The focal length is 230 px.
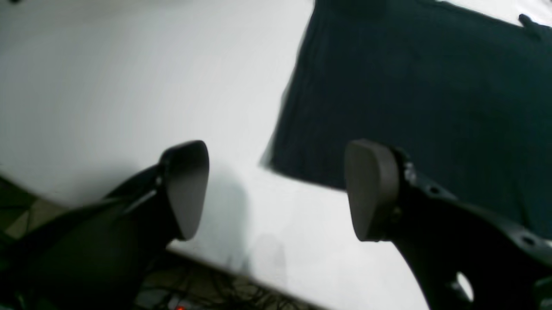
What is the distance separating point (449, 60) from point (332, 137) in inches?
8.80

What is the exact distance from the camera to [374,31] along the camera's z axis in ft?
1.115

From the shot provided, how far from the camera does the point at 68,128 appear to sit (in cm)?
19.9

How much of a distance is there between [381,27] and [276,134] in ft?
0.876

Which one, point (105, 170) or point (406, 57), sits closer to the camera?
point (105, 170)

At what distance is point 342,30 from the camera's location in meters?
0.333

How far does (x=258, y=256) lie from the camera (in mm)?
158

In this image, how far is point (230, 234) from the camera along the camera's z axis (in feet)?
0.537

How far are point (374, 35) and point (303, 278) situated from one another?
1.094 ft

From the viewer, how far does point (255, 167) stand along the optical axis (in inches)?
7.67

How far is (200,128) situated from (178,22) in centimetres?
19.2

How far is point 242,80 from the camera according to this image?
254 mm

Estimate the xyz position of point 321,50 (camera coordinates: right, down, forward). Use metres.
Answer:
(0.053, -0.138, 0.300)

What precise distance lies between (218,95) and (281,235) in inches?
6.01

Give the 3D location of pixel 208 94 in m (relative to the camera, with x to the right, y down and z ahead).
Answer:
(-0.073, -0.064, 0.237)

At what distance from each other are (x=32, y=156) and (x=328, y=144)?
24.3 cm

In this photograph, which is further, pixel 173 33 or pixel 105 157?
pixel 173 33

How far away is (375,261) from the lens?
0.163m

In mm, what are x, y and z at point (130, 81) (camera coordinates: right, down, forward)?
(-153, -78, 238)

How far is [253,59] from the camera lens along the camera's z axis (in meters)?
0.277
